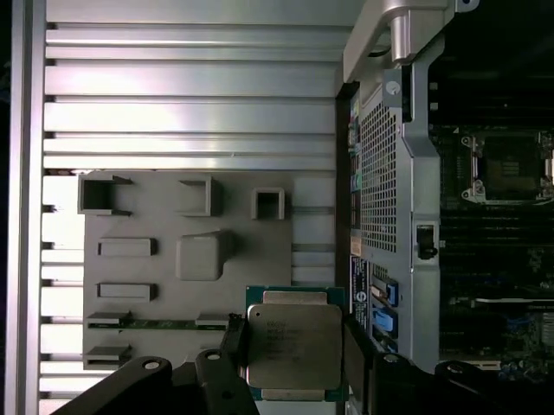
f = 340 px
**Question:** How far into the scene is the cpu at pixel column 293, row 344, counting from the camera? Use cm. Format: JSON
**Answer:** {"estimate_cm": 15.2}

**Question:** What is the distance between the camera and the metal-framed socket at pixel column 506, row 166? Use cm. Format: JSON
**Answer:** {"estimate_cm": 35.0}

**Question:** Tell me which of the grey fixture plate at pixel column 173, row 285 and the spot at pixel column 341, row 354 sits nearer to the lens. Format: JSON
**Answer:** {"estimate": "spot at pixel column 341, row 354"}

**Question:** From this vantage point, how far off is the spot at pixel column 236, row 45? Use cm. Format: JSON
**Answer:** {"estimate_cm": 36.9}

